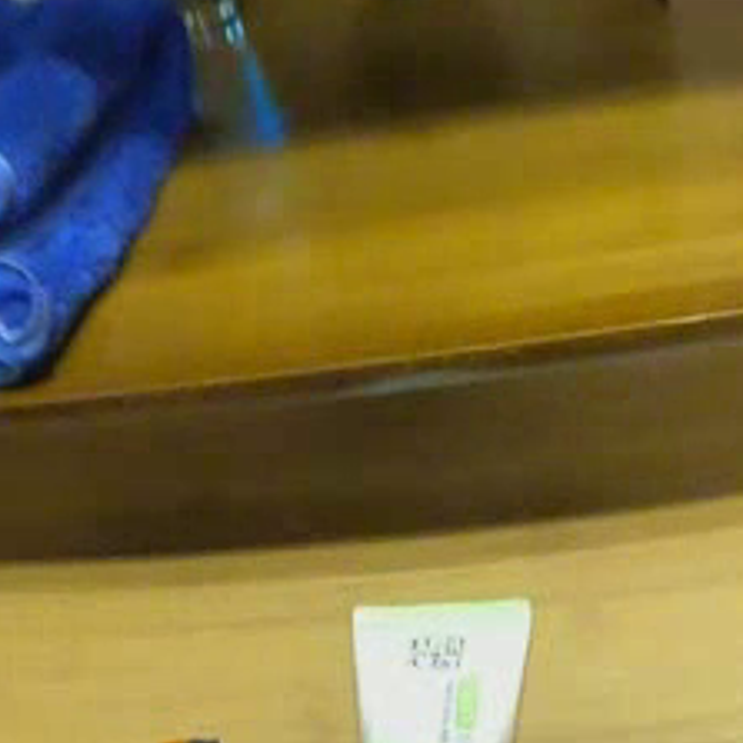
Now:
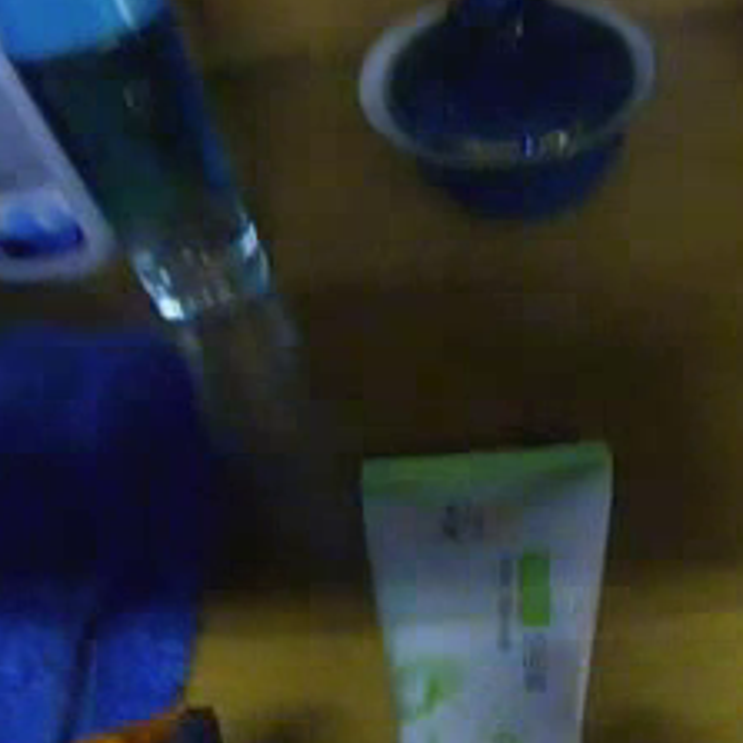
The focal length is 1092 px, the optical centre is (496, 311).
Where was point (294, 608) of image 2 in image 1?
[235, 152]
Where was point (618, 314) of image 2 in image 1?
[460, 21]
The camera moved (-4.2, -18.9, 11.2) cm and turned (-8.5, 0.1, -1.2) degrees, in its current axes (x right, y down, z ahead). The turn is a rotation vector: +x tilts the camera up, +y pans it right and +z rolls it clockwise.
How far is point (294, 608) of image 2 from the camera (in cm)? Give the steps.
In image 1: (235, 152)
Lens distortion: too large to triangulate
Depth ~ 22.8 cm
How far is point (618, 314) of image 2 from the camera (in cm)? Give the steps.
In image 1: (460, 21)
Lens distortion: too large to triangulate
Depth ~ 27.3 cm
